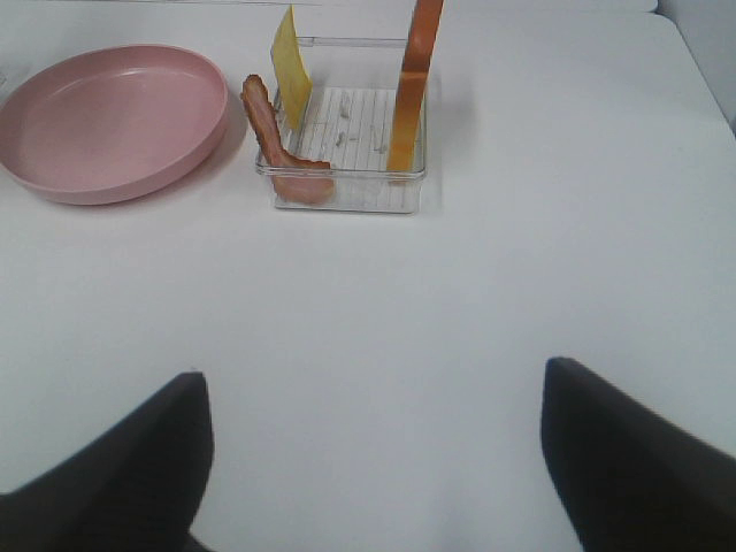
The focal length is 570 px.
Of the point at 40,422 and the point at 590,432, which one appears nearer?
the point at 590,432

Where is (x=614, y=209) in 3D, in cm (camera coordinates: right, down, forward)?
(20.1, -3.7, 47.3)

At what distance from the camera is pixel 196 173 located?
19.99 inches

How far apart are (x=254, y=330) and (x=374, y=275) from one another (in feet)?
0.318

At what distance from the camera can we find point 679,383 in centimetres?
37.5

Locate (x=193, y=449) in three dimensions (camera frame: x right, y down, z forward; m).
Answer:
(-0.033, 0.036, 0.108)

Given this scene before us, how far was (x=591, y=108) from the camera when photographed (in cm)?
55.8

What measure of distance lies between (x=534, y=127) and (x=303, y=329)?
0.979 ft

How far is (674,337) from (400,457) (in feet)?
0.677

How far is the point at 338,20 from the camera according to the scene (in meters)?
0.666

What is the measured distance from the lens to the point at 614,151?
1.700 ft

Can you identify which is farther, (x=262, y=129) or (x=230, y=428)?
(x=262, y=129)

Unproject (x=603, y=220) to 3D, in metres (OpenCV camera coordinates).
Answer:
(0.189, -0.028, 0.466)

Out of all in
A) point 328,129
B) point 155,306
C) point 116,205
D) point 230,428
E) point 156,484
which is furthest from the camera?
point 328,129

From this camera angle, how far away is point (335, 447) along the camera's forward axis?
35.1 centimetres

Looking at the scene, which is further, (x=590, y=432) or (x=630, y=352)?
(x=630, y=352)

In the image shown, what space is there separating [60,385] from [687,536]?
1.293ft

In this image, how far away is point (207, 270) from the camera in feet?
1.439

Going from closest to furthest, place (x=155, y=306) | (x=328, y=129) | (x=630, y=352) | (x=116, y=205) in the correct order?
(x=630, y=352)
(x=155, y=306)
(x=116, y=205)
(x=328, y=129)

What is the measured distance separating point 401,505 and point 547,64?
0.469 m

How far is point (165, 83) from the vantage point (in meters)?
0.578

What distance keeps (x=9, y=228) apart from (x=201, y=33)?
1.010ft

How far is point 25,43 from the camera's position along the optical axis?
2.100 feet
